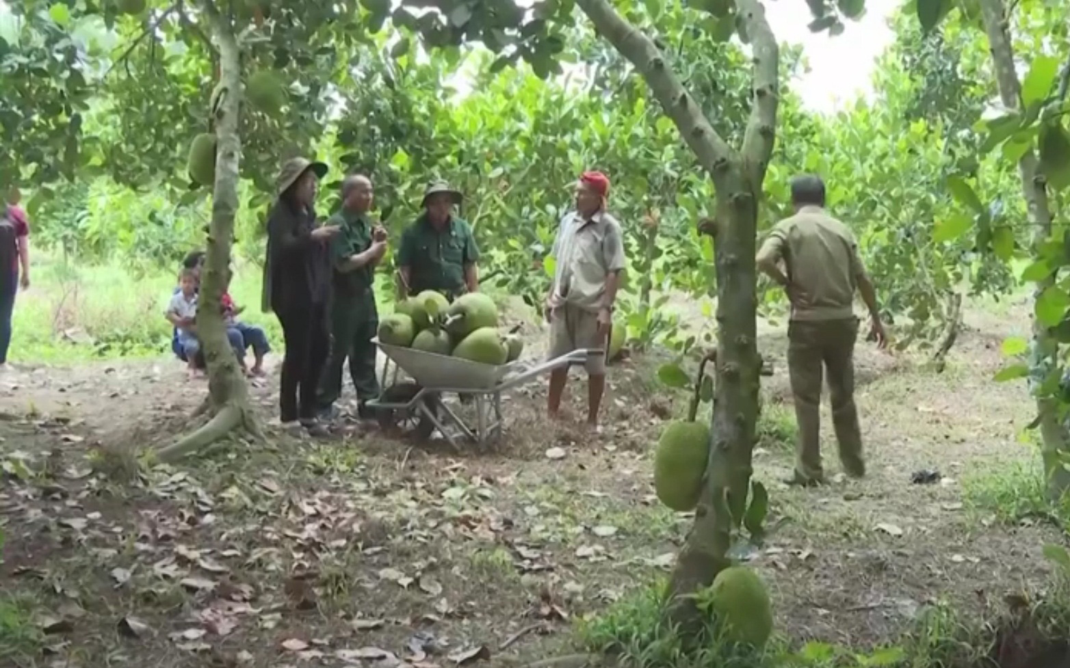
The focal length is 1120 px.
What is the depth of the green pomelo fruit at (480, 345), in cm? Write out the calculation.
Edge pixels: (454, 348), (507, 357)
Actual size ≈ 27.3 cm
Apparent size = √((507 - 454)² + (357 - 348)²) = 54 px
Depth = focal length × actual size / apparent size = 1120 × 27.3 / 54 = 566.2 cm
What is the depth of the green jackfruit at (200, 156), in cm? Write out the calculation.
Edge pixels: (203, 133), (200, 185)
Actual size ≈ 25.5 cm
Apparent size = √((203 - 200)² + (185 - 133)²) = 52 px
Depth = focal length × actual size / apparent size = 1120 × 25.5 / 52 = 549.2 cm
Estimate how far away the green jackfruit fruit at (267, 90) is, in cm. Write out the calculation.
Edge pixels: (268, 70), (268, 113)
Actual size ≈ 21.5 cm
Apparent size = 113 - 70 = 43 px
Depth = focal length × actual size / apparent size = 1120 × 21.5 / 43 = 560.0 cm
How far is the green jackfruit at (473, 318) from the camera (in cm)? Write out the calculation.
Edge pixels: (446, 327), (497, 308)
Actual size ≈ 28.0 cm
Apparent size = √((497 - 446)² + (327 - 308)²) = 54 px
Depth = focal length × actual size / apparent size = 1120 × 28.0 / 54 = 580.7 cm
